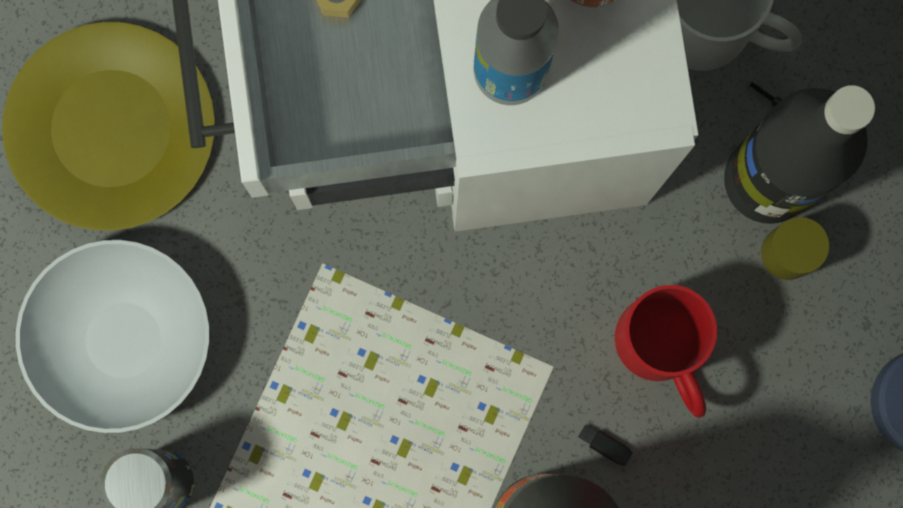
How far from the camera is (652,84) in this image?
1224 millimetres

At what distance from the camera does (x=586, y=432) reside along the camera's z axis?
1.467 metres

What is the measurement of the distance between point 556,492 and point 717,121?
42.6cm

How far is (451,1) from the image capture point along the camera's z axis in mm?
1229

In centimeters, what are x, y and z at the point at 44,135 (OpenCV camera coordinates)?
(-33.9, -9.9, 149.3)

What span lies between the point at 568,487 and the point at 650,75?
0.287 m

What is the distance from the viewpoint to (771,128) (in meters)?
1.309

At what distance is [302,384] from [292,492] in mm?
89

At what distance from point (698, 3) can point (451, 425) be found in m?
0.412

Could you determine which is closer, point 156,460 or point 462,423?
point 156,460

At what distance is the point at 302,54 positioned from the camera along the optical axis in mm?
1311

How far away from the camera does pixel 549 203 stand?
1.405 meters

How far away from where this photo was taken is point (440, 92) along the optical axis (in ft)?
4.295

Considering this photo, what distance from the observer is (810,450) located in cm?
147.4

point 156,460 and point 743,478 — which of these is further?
point 743,478

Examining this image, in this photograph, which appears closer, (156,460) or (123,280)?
(156,460)

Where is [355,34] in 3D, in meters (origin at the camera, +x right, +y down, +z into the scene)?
(-0.070, -0.161, 1.313)
